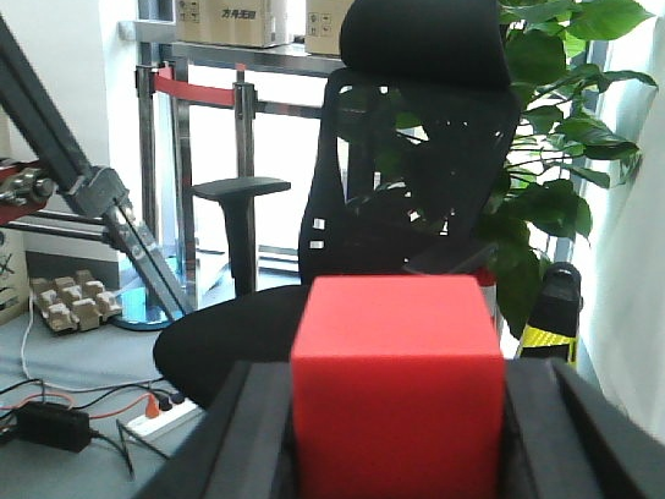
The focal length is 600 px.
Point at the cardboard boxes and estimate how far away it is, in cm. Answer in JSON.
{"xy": [226, 10], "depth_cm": 168.4}
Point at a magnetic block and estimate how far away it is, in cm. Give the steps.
Pixel: (399, 391)
Edges: (292, 402), (503, 398)
Apparent span = √((503 − 292)² + (402 − 398)²) = 211 px
Real span ≈ 3.1 cm
Depth = focal length × real span / apparent span = 600 × 3.1 / 211 = 8.8 cm
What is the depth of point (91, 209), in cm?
121.0
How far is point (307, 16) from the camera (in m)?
1.648
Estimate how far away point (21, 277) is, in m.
2.098
